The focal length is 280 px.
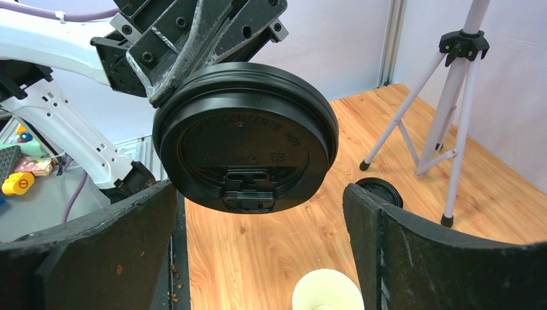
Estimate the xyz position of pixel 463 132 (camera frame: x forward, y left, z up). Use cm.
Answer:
(43.1, -30.3, 3.2)

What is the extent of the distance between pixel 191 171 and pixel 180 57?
0.173 ft

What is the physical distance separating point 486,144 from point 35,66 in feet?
2.888

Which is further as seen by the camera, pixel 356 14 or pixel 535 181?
pixel 356 14

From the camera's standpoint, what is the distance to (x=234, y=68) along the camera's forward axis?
0.344 ft

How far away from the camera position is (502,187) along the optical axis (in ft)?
1.842

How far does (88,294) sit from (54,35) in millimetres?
329

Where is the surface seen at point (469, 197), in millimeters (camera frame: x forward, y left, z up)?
(555, -403, -89)

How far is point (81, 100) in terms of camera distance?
0.714m

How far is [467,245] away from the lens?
63mm

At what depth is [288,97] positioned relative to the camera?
0.344ft

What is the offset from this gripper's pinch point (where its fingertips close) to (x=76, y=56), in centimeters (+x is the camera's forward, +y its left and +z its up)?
(15.0, 20.6, 12.4)

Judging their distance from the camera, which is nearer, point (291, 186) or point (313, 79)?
point (291, 186)

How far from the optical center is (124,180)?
504mm

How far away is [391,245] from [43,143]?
93.9 centimetres

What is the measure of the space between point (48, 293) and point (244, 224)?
525 millimetres

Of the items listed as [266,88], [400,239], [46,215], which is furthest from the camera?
[46,215]

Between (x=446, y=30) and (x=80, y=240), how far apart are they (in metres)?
0.826

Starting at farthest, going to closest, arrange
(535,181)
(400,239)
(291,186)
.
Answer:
1. (535,181)
2. (291,186)
3. (400,239)

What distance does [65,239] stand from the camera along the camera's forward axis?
7.2 cm

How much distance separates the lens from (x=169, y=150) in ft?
0.386

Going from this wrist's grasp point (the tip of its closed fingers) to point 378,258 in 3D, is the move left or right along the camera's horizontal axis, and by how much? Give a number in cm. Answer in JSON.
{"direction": "right", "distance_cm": 4.5}

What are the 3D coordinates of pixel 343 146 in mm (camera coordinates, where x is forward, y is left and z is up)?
(708, -186, 18)

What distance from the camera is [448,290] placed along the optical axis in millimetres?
61

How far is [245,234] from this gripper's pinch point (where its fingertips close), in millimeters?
438

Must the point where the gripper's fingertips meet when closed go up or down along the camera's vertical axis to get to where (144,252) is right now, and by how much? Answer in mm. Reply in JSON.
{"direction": "down", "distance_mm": 22}

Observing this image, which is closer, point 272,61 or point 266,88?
point 266,88
